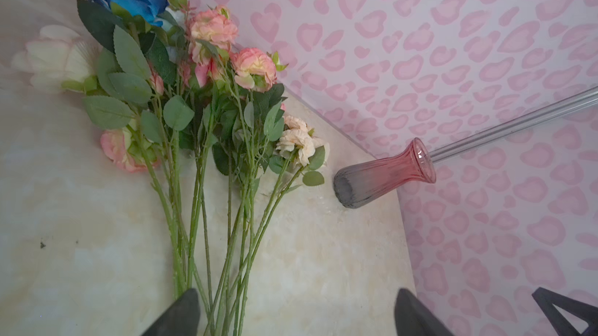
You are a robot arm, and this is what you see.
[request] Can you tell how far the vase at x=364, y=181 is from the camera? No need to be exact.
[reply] Depth: 59 cm.
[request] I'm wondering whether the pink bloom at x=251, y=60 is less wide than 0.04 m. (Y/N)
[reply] N.
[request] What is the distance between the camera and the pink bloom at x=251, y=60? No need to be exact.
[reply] 37 cm from the camera.
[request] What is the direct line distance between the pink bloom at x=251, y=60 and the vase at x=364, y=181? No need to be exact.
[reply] Close to 37 cm.
